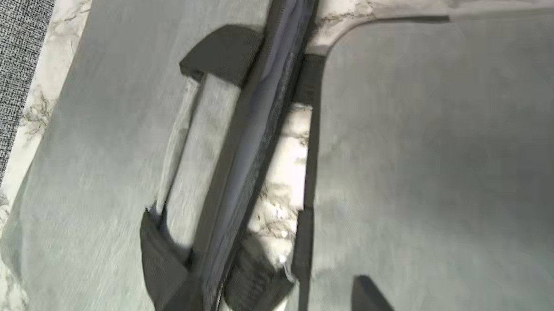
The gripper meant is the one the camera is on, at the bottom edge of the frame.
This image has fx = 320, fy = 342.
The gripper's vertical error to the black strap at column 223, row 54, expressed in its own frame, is 1.2 inches up.
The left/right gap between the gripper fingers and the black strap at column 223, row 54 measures 1.6 inches to the left.
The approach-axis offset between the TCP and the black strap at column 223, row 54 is 5.7 inches.
